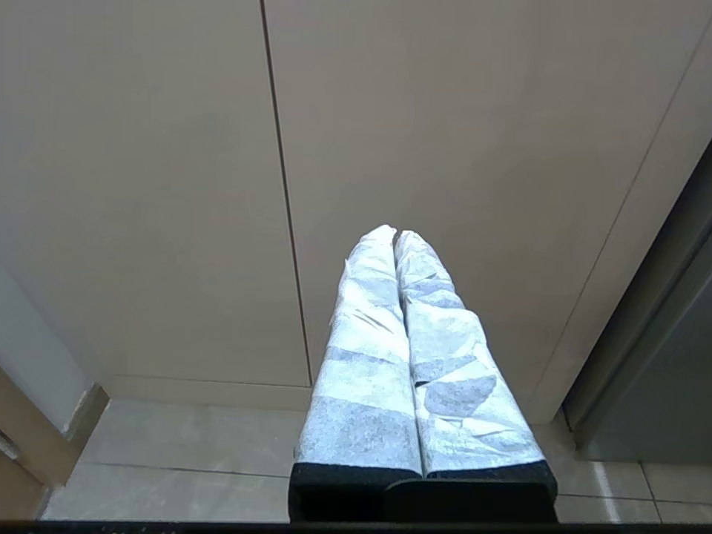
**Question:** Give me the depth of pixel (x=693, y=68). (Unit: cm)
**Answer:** 51.7

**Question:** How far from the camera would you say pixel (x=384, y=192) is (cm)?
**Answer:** 65.0

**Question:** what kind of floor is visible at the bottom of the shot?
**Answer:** It's a light-coloured tiled floor.

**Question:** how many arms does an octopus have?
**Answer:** An octopus has eight arms.

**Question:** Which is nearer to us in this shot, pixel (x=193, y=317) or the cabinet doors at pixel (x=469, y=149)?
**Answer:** cabinet doors at pixel (x=469, y=149)

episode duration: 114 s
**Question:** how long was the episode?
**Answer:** The episode was 114 seconds long.

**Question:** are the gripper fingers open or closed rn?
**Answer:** closed, or nearly so

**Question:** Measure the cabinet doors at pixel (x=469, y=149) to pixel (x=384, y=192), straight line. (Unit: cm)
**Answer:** 12.1

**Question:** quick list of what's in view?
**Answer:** wrapped gripper fingers, beige panels, tiled floor, grey panel on the right, bit of wood at lower left

